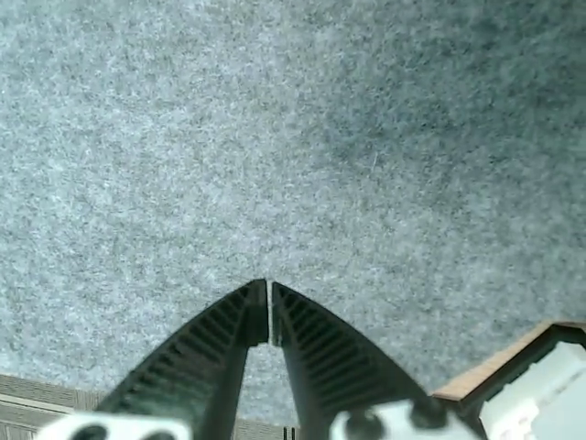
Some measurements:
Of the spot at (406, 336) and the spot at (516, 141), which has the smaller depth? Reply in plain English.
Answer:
Of the spot at (516, 141) and the spot at (406, 336), the one nearer the lens is the spot at (516, 141).
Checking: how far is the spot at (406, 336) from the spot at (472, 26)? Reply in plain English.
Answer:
The Euclidean distance from the spot at (406, 336) to the spot at (472, 26) measures 5.3 inches.
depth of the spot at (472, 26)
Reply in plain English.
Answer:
The distance between the lens and the spot at (472, 26) is 6.0 inches.
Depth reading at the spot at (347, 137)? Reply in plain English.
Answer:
Seen from the camera, the spot at (347, 137) lies at a depth of 6.7 inches.
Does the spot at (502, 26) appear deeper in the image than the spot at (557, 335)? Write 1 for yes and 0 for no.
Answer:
0
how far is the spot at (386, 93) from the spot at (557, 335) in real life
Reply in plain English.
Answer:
Measured in 3D, the distance from the spot at (557, 335) to the spot at (386, 93) is 5.3 inches.
